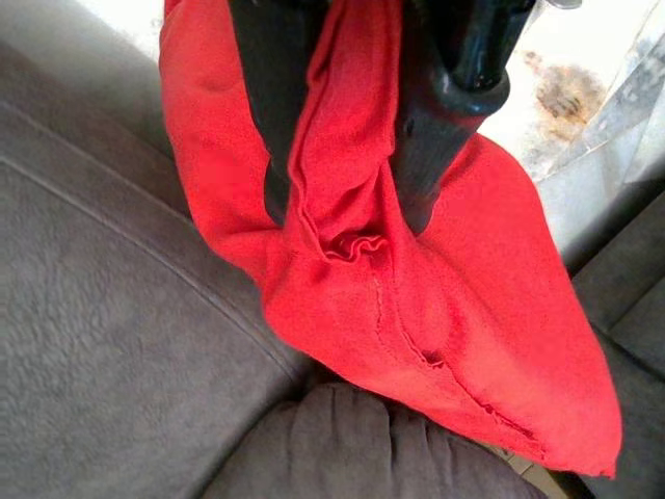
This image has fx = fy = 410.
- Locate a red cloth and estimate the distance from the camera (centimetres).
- <343, 208>, 6.3 cm
